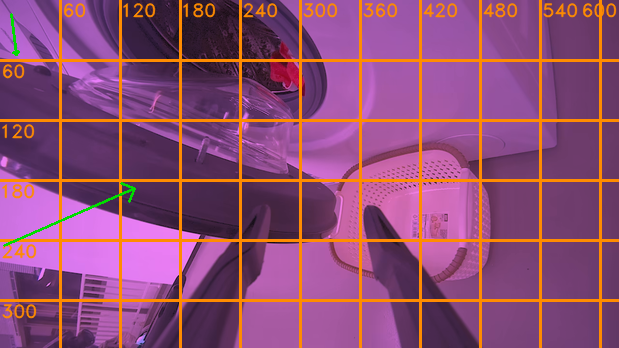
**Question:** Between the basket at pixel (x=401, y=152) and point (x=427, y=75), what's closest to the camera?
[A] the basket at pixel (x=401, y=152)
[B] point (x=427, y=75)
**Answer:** B

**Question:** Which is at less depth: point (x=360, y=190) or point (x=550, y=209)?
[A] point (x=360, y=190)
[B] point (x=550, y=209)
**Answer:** B

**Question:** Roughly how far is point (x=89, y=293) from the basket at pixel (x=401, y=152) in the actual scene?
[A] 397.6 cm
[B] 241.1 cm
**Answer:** A

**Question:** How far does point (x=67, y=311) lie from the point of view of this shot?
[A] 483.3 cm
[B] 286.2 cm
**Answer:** B

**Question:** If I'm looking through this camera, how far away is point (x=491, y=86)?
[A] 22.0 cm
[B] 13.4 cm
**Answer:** A

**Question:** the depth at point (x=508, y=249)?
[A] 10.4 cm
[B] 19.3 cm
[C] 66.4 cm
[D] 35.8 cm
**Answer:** D

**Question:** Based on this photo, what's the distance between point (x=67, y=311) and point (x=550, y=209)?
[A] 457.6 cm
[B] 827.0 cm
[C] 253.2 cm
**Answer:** A

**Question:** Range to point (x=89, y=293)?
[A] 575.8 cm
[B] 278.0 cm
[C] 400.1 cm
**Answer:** B

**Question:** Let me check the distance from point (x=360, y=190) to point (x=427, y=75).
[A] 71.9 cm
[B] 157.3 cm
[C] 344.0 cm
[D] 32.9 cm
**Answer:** D

